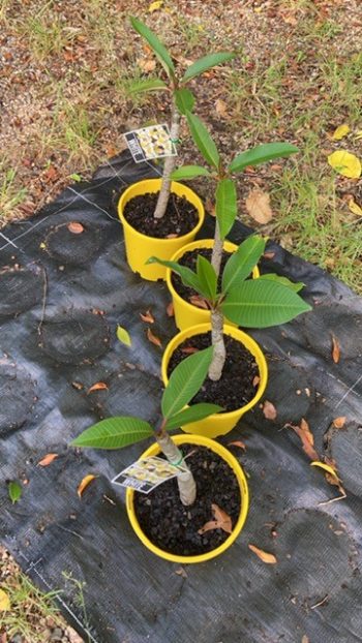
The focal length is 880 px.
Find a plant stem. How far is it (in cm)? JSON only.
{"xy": [168, 166], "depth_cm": 176.1}
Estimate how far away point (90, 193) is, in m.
2.077
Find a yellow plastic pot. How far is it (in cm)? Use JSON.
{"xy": [242, 496], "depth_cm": 152.9}
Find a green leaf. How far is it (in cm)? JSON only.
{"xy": [262, 304], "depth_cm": 138.1}
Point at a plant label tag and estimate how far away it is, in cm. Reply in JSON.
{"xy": [147, 473], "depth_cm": 133.7}
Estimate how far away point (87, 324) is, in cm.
187.5
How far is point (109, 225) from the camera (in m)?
2.022
